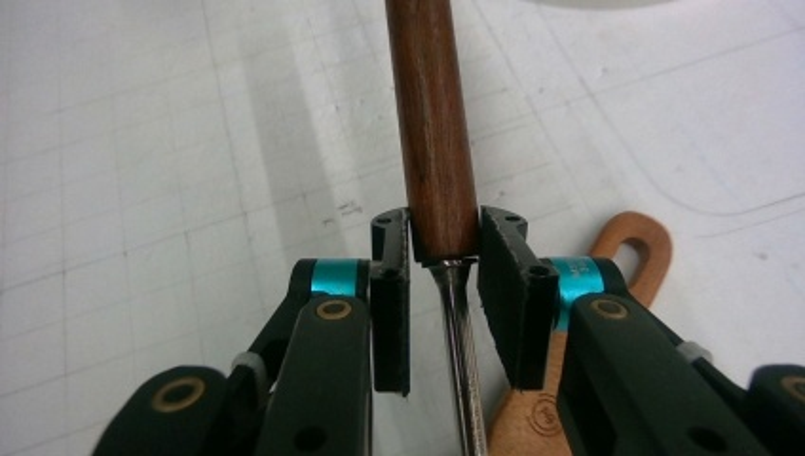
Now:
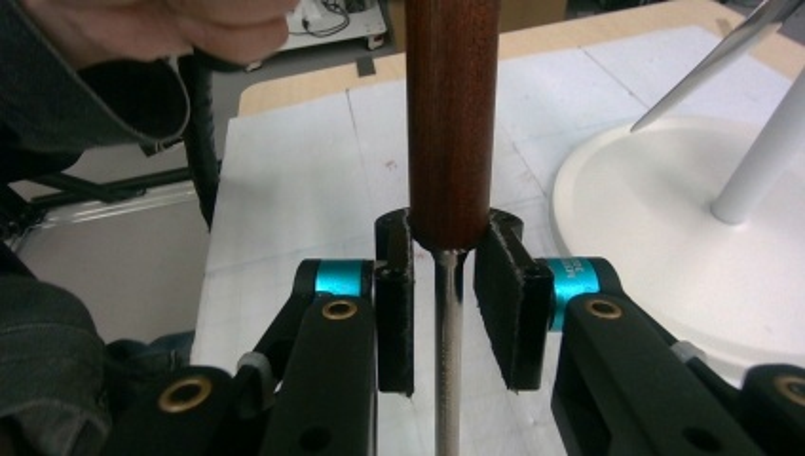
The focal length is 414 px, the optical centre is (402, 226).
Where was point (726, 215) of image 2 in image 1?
out of view
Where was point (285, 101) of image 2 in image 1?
out of view
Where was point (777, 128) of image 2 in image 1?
out of view
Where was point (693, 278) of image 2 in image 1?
out of view
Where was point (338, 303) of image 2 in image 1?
on the gripper
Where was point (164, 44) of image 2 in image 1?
out of view
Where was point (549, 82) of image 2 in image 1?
out of view
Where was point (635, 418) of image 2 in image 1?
on the gripper
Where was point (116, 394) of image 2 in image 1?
out of view
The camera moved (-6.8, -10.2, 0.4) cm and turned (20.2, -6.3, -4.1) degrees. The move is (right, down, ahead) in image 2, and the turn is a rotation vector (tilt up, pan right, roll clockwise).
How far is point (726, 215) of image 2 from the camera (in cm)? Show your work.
Same point in image 1: out of view, so can't triangulate
Depth by eye: about 24.9 cm
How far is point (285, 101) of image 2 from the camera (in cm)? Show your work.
Same point in image 1: out of view, so can't triangulate
Depth by eye: about 44.3 cm
